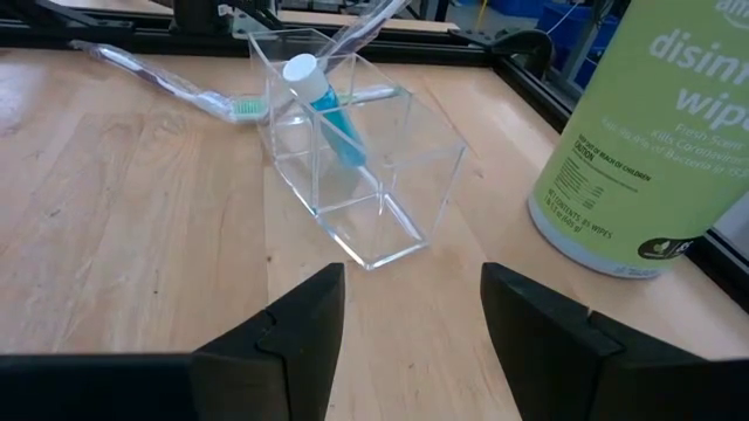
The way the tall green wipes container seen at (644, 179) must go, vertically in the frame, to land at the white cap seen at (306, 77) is up.
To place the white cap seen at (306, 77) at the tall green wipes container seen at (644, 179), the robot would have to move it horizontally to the right in the image.
